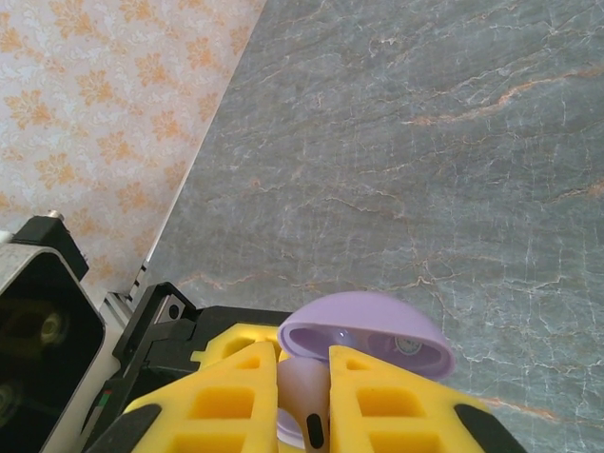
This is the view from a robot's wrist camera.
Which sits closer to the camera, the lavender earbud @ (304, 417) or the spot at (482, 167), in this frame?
The lavender earbud @ (304, 417)
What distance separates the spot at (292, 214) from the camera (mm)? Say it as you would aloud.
Four hundred fifty-six millimetres
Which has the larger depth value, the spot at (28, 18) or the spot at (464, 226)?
The spot at (28, 18)
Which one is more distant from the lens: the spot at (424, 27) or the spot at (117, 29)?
The spot at (117, 29)
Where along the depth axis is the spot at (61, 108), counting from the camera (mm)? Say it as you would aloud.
Five hundred fifty-four millimetres
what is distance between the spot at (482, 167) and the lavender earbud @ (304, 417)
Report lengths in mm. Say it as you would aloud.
Three hundred thirteen millimetres
